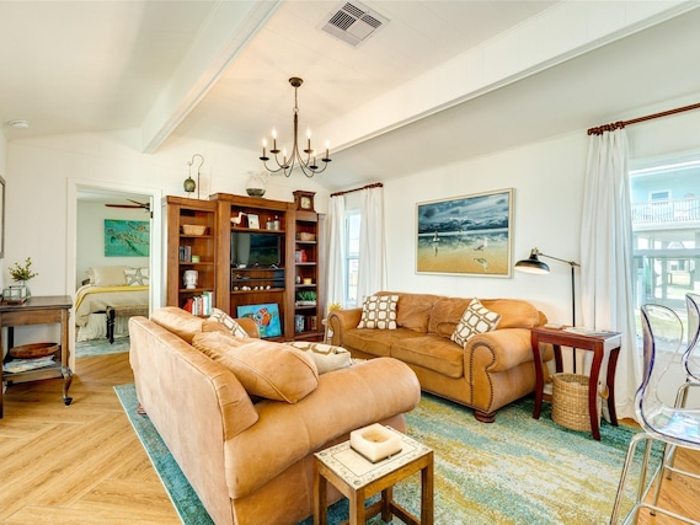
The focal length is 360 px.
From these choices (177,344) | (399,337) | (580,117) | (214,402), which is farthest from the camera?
(399,337)

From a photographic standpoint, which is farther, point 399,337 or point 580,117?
point 399,337

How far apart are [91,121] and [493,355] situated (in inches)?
164

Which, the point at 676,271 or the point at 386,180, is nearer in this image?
the point at 676,271

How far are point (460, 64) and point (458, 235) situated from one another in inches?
73.7

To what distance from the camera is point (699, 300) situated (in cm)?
197

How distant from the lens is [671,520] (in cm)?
172

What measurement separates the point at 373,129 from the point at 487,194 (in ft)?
4.57

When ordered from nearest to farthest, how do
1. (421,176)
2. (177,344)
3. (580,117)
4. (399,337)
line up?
(177,344), (580,117), (399,337), (421,176)

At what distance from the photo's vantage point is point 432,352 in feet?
10.2

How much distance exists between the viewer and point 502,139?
3515mm

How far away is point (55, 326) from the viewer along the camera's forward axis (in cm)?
378

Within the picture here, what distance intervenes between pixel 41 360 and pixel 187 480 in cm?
222

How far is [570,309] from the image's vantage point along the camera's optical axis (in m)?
3.23

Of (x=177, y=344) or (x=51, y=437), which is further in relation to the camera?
(x=51, y=437)

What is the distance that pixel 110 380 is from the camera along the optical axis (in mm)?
3682

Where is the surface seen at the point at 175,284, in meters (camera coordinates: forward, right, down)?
(4.12, -1.98, 0.25)

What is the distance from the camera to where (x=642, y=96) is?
8.68 ft

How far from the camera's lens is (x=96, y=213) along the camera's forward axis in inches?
282

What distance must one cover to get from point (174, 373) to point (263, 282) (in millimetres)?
3226

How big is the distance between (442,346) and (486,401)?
0.61 m

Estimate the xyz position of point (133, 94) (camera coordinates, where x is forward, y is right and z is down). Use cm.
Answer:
(305, -182, -142)

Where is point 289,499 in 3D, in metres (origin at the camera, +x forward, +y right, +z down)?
(1.56, -0.26, 1.02)
